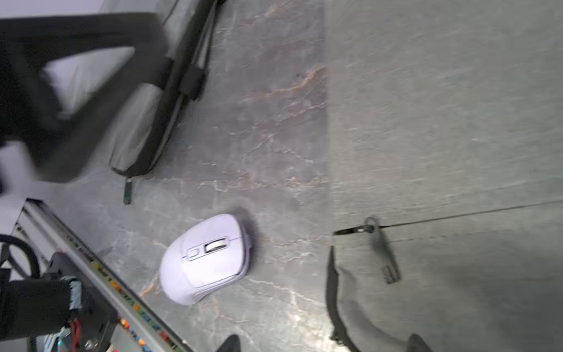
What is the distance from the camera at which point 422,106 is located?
161mm

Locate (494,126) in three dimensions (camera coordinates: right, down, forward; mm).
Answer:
(113, -25, 134)

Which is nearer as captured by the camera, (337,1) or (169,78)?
(337,1)

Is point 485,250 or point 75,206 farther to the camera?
point 75,206

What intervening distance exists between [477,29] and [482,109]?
4.9 cm

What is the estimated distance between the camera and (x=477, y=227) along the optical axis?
0.13 m

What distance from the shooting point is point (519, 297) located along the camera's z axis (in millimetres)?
109

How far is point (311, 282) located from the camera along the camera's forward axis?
0.21 metres

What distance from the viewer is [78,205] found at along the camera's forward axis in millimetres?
481

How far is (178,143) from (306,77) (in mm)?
185

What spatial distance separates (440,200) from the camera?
0.14m

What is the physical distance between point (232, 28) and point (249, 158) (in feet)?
0.58

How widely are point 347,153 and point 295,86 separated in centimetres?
12.3

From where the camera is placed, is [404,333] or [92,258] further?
[92,258]

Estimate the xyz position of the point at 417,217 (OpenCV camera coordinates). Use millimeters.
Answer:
(77, 22, 144)

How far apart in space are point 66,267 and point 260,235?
343 mm

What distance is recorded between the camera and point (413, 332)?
0.13 m

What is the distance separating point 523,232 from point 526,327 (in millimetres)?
40

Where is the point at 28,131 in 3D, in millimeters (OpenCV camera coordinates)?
(-99, -15, 126)

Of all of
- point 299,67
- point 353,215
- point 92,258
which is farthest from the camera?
point 92,258

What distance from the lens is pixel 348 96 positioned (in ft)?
0.65

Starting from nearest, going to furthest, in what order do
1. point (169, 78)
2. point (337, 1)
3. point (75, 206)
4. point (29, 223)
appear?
point (337, 1), point (169, 78), point (75, 206), point (29, 223)

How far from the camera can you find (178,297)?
0.852 ft
